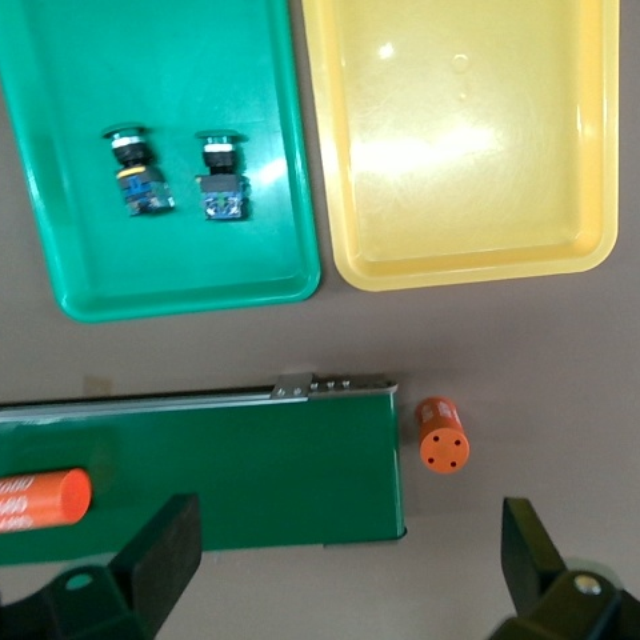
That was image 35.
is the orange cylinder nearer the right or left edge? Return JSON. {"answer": "left"}
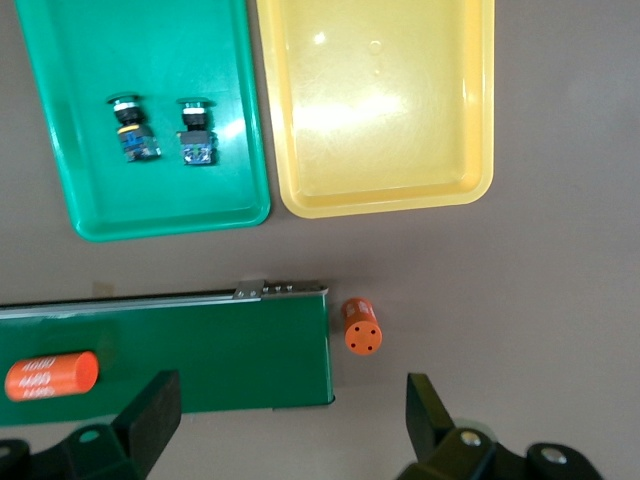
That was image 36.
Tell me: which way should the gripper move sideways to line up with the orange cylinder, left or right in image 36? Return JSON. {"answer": "left"}
